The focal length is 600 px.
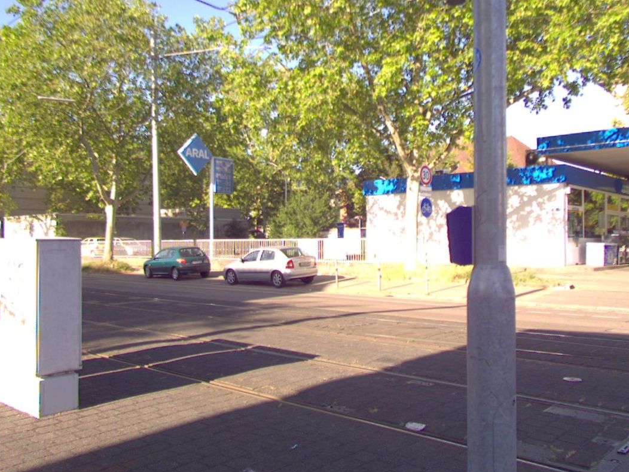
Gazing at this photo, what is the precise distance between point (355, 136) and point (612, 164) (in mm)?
11543

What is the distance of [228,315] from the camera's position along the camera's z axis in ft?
37.4

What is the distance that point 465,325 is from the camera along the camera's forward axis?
969cm

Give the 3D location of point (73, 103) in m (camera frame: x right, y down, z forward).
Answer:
(-12.39, -6.66, 31.07)

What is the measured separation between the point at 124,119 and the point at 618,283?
80.1 ft

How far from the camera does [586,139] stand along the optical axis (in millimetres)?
21704

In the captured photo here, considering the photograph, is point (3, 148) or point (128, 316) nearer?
point (128, 316)

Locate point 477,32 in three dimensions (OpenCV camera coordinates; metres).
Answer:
(0.52, -0.63, 1.86)

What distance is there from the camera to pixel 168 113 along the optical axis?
38.4 metres

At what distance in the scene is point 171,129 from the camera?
3175 cm

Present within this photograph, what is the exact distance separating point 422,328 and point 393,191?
18.8 metres

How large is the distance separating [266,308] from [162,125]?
22.2 m

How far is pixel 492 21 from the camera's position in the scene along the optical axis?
6.03 feet

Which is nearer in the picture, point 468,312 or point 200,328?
point 200,328

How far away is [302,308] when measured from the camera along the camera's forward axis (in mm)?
12374

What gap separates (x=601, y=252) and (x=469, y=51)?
23840 millimetres

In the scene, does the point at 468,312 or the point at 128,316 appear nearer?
the point at 128,316

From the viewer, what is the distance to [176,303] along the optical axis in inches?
546

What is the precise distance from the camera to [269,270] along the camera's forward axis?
70.7 feet

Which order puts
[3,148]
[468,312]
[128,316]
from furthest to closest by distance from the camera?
[3,148], [468,312], [128,316]

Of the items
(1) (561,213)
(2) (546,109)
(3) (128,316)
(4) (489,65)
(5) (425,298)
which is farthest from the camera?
(1) (561,213)

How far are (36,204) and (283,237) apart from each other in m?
46.3

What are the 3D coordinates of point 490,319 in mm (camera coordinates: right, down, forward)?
(3284, 1498, 10988)
